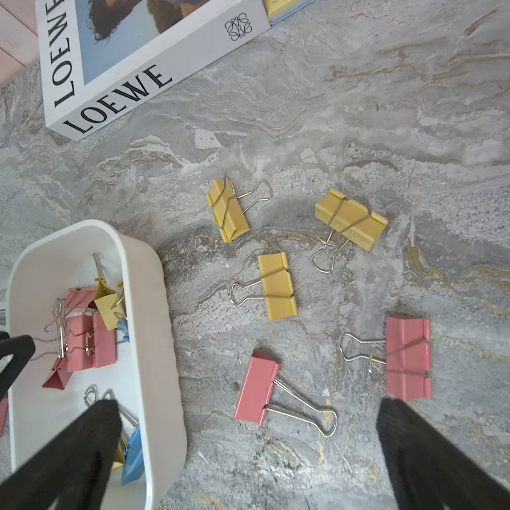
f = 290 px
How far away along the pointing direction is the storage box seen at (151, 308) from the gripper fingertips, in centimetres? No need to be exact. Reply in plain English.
The approach depth from the fingertips to the storage box seen at (151, 308) is about 14 centimetres.
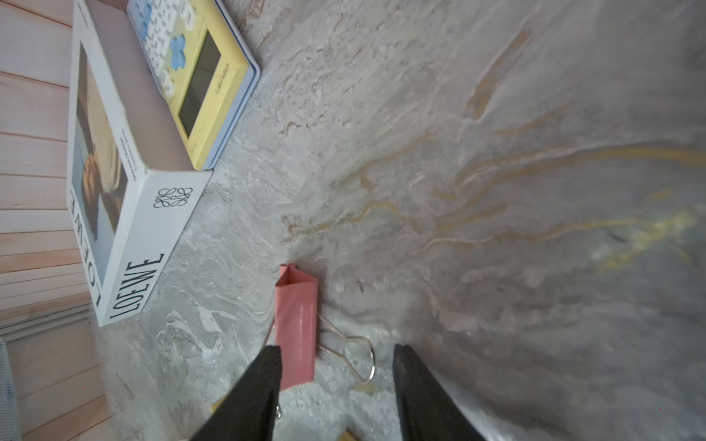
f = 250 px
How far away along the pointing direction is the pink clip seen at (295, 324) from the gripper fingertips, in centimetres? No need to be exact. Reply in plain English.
The approach depth from the fingertips to the pink clip seen at (295, 324) is about 2 centimetres.
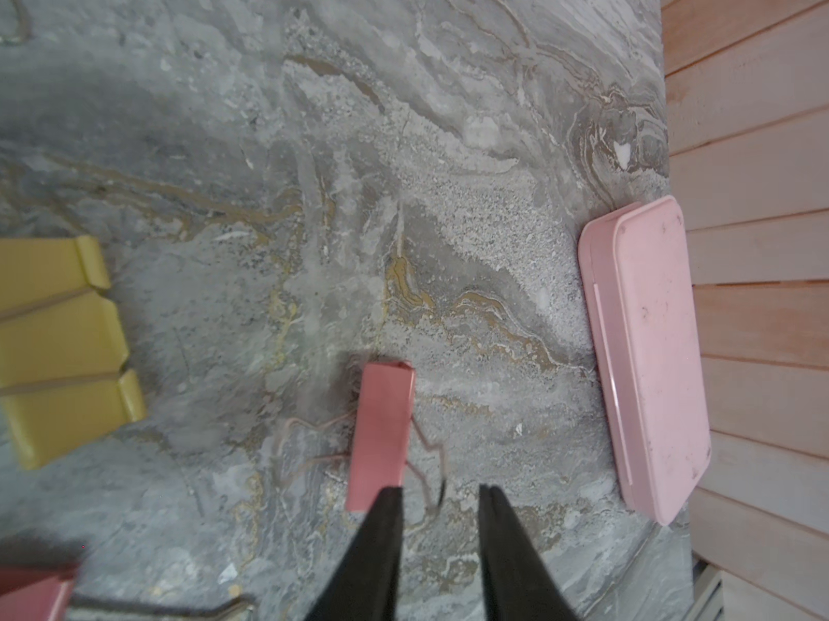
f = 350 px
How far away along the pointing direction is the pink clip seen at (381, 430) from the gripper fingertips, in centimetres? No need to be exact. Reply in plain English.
The approach depth from the fingertips to the pink clip seen at (381, 430) is about 4 centimetres.
